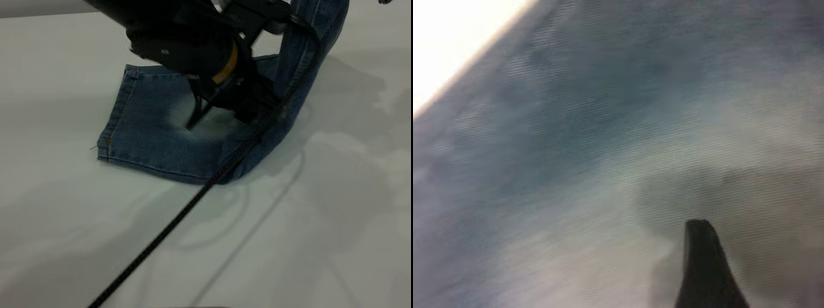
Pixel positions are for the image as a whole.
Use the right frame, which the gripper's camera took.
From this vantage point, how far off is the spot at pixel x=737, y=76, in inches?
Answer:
around 6.0 in
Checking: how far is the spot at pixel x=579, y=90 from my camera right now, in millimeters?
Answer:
around 159 mm
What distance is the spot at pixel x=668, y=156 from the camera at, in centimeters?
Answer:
around 15.0 cm
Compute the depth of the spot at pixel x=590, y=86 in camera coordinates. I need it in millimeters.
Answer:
around 159 mm
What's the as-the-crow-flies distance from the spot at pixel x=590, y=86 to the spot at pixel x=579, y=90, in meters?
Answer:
around 0.005 m
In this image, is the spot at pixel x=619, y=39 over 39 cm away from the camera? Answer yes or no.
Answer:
no
